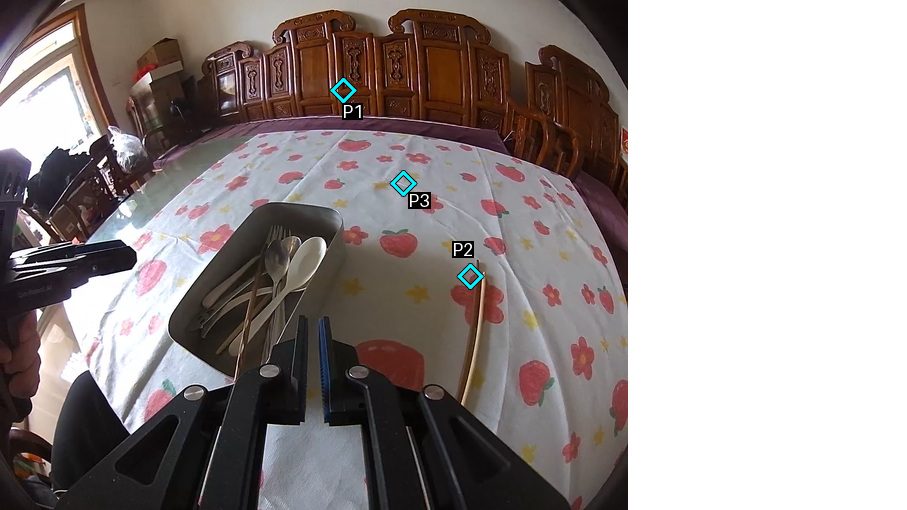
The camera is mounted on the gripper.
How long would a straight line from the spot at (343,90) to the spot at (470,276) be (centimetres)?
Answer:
125.1 cm
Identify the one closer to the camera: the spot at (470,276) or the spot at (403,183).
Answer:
The spot at (470,276)
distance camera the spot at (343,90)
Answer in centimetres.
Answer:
105.1 cm
